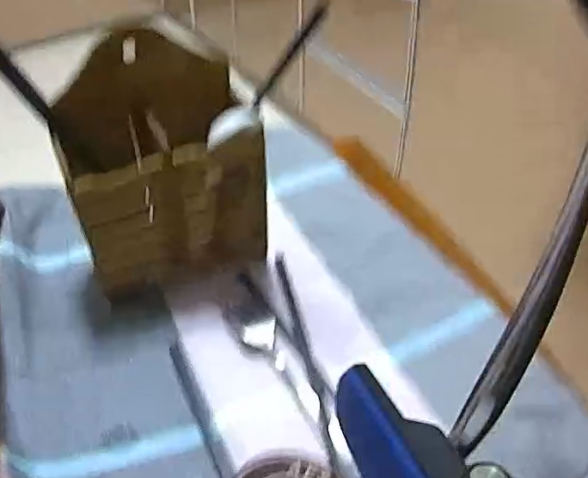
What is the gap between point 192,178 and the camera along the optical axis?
34.7 centimetres

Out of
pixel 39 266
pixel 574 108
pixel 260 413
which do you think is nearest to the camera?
pixel 260 413

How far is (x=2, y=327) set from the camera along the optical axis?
13.77 inches

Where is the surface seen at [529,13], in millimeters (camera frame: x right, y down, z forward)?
(356, -309, 657)

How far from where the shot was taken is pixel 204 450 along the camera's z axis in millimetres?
300

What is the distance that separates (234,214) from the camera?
0.386m

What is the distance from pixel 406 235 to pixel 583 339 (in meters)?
0.465

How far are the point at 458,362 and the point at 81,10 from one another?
2.205 m

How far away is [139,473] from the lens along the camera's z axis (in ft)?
0.931

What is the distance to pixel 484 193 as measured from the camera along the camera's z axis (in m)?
0.856

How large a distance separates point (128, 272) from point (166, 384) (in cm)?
9.1

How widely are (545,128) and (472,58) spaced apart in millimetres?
178

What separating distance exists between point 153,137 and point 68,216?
152mm

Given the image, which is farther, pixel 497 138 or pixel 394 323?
pixel 497 138

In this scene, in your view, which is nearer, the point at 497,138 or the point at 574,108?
the point at 574,108

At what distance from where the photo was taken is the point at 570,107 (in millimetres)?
642

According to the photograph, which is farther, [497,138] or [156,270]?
[497,138]

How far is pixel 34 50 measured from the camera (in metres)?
1.998

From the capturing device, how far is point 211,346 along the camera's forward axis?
1.198 ft

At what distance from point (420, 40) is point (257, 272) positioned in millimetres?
671

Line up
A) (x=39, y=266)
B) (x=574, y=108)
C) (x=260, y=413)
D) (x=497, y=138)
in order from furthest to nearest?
(x=497, y=138), (x=574, y=108), (x=39, y=266), (x=260, y=413)

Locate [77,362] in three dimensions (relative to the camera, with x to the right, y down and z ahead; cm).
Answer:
(-15.0, 8.9, 34.4)

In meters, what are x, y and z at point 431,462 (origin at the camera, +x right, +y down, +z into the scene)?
(0.025, 0.037, 0.083)
